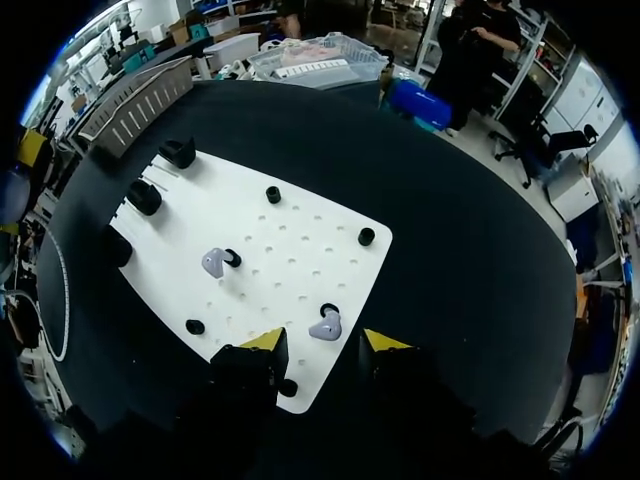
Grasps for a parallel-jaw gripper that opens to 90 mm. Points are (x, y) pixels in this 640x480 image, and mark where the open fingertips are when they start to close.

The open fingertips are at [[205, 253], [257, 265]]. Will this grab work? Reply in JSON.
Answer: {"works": true}

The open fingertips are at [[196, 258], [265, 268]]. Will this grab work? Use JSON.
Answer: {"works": true}

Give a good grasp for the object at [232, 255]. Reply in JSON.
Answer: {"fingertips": [[201, 255], [260, 278]]}

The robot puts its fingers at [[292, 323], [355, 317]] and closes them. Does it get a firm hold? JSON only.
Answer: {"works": true}

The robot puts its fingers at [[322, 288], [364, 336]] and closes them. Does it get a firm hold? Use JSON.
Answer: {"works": false, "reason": "blocked"}

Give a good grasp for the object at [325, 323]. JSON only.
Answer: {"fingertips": [[299, 328], [349, 320]]}

